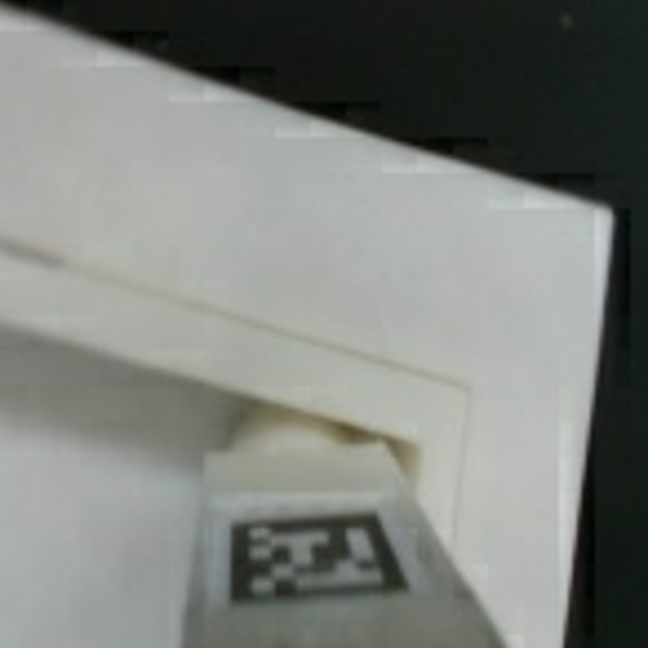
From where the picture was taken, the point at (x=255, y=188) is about 114mm away.
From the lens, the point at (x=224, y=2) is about 141mm away.
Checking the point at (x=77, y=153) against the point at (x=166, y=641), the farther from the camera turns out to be the point at (x=166, y=641).
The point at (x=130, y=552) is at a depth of 143mm.
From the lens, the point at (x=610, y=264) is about 150mm away.
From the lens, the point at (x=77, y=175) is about 112mm away.
